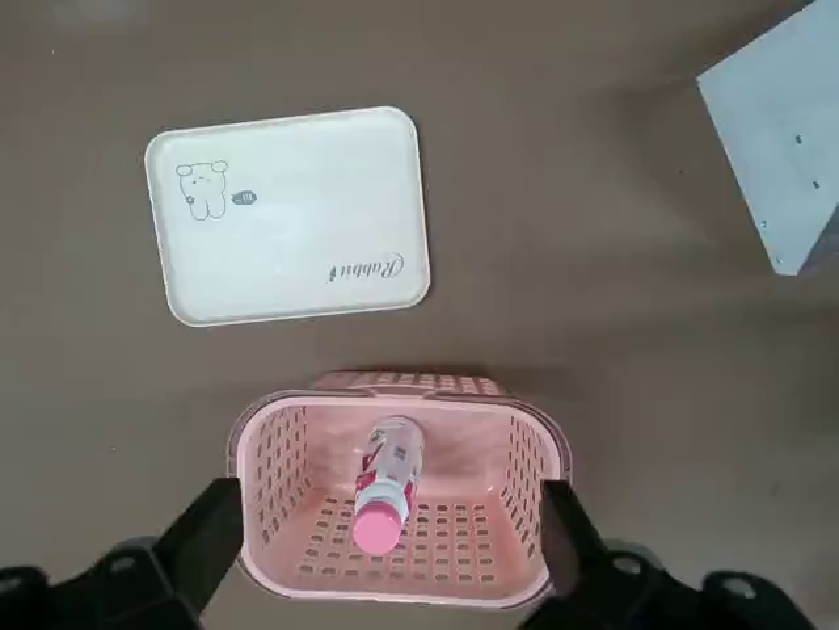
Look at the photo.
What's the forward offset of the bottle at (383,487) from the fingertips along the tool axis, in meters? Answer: 0.269 m
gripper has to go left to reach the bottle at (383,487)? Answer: yep
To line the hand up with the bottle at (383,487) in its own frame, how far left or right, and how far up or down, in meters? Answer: left: 0.030 m, then down: 0.127 m
